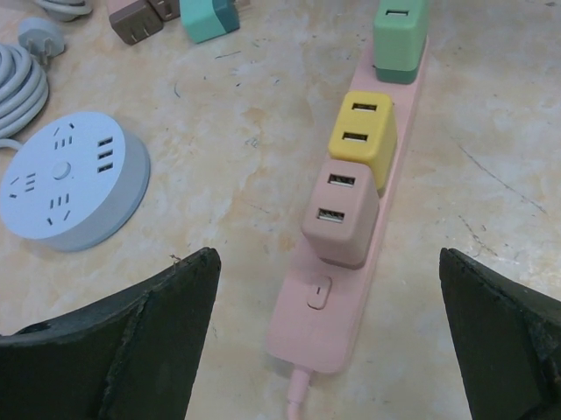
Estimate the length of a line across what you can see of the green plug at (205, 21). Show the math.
True size ≈ 4.8 cm
Edge pixels: (181, 21), (238, 21)
Size in the image = 238 − 181 = 57 px
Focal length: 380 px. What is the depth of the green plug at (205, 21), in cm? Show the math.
Depth = focal length × true size ÷ size in the image = 380 × 4.8 ÷ 57 = 32.0 cm
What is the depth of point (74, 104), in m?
0.351
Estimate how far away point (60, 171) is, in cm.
27.7
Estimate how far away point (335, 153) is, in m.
0.181
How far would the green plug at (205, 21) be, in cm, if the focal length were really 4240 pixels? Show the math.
Depth = focal length × true size ÷ size in the image = 4240 × 4.8 ÷ 57 = 357.1 cm
